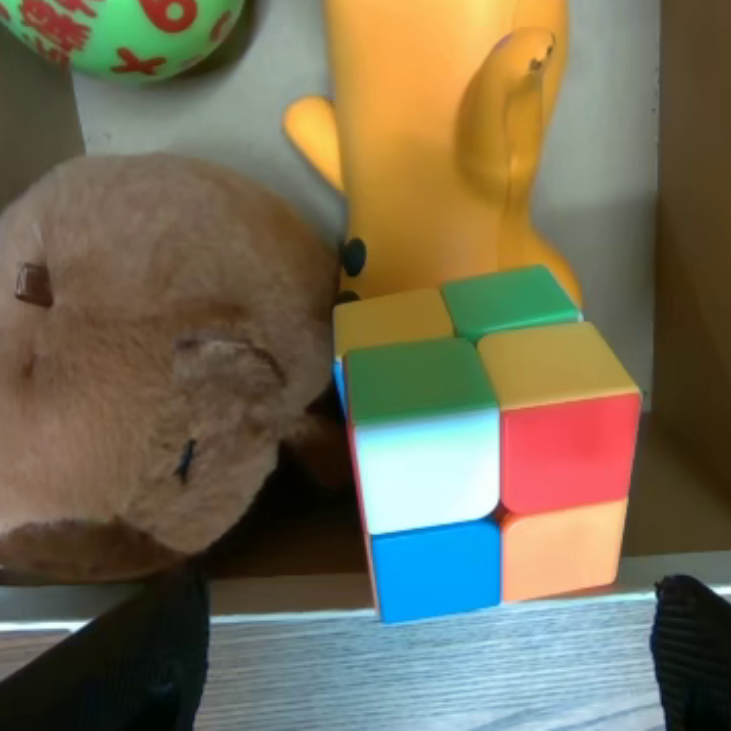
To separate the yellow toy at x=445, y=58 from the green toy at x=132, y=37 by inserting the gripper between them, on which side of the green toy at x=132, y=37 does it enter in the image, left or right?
right
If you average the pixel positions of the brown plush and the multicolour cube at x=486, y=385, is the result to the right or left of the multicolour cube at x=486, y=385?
left
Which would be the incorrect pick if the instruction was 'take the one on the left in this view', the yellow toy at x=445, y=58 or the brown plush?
the yellow toy
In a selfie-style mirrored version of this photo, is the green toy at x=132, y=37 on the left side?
no
